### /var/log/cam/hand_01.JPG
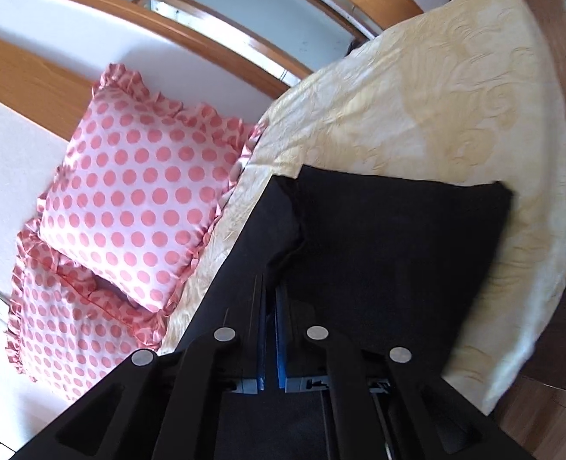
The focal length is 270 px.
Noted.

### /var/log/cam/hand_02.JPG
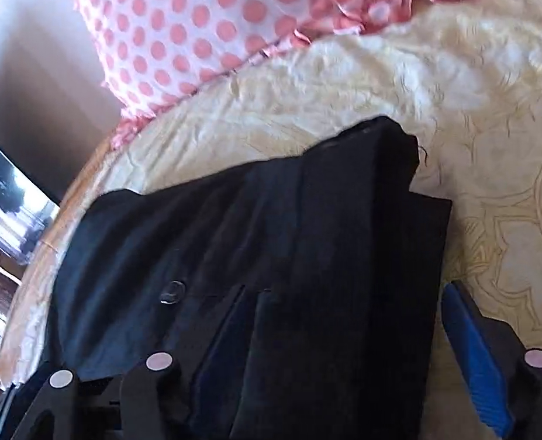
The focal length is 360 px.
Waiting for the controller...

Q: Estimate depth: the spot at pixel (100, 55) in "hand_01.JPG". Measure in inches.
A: 18.1 in
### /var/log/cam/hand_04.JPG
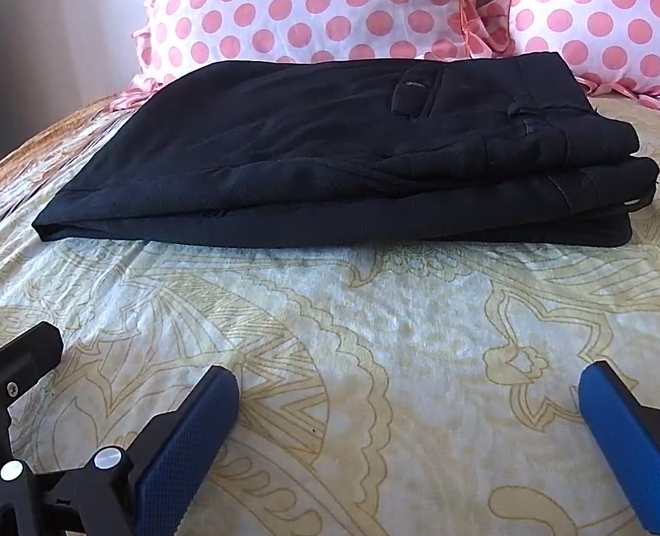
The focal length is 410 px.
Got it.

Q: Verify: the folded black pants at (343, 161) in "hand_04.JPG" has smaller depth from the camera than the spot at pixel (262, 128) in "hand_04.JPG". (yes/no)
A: yes
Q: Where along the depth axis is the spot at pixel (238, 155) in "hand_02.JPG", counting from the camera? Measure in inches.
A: 11.6 in
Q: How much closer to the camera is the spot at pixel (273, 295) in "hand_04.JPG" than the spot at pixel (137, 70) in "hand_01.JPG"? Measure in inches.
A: 12.4 in
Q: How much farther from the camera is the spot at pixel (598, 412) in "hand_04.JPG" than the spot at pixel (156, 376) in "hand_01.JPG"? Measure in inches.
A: 0.9 in
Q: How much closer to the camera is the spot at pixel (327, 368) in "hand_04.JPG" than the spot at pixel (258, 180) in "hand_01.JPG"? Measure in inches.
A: 9.0 in
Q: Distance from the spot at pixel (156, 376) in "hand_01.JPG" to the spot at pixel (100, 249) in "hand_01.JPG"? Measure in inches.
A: 18.7 in
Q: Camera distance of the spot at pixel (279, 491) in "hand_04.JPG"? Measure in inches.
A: 3.8 in
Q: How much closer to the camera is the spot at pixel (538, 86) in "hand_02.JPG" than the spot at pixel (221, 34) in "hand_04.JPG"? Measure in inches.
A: 10.8 in
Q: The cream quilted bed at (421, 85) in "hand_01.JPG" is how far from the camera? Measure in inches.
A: 5.9 in
